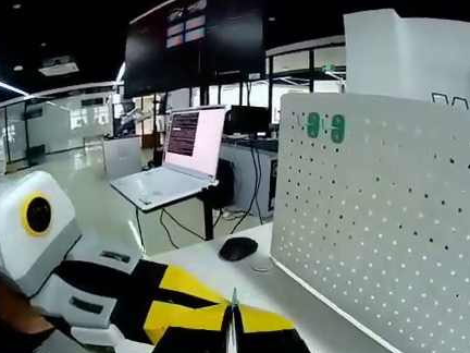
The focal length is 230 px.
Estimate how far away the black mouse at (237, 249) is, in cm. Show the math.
True size ≈ 8.9 cm
Endpoints: (220, 249), (256, 249)
Apparent size = 256 - 220 = 36 px
Distance from the camera = focal length · true size / apparent size = 230 · 8.9 / 36 = 56.9 cm
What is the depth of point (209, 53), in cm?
54.8
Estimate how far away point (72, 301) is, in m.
0.107
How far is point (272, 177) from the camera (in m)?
2.407
